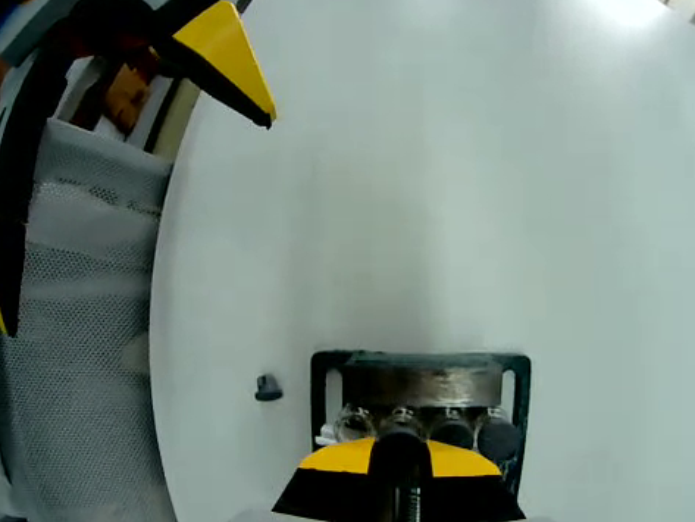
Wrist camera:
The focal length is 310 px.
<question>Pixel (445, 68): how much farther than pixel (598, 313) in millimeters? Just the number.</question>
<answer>64</answer>
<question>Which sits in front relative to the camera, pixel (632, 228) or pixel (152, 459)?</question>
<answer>pixel (632, 228)</answer>
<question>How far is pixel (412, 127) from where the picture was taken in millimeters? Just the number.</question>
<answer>213</answer>
